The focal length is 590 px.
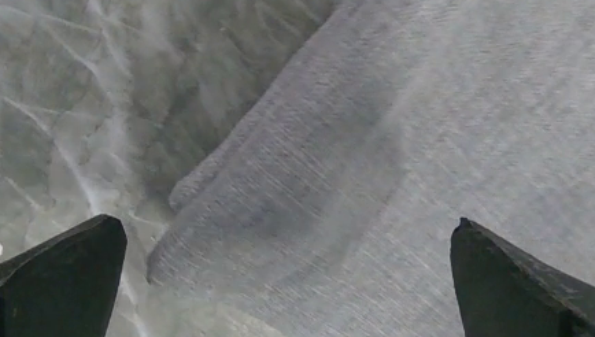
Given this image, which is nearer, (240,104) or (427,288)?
(240,104)

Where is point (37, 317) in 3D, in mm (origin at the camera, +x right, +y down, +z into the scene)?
(-45, 26, 104)

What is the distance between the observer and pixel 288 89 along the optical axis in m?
0.154

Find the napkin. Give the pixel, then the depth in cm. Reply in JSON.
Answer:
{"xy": [579, 73], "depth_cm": 17.8}

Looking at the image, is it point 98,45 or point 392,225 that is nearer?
point 98,45

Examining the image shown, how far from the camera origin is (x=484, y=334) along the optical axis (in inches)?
4.69

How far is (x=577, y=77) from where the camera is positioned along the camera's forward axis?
178 millimetres

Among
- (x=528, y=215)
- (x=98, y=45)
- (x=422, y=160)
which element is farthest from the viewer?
(x=528, y=215)

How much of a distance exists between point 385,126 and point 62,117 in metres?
0.087

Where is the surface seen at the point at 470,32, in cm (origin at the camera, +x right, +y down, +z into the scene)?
(4.8, -3.7, 16.1)

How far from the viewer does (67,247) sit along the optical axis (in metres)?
0.117

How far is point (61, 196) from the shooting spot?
0.540 feet

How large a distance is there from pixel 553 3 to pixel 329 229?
0.091m

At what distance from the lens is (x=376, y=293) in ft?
0.641

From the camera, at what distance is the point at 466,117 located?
175 mm

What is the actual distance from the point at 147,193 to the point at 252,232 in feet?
0.109

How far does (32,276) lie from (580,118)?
0.531 ft

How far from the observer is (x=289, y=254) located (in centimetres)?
16.9
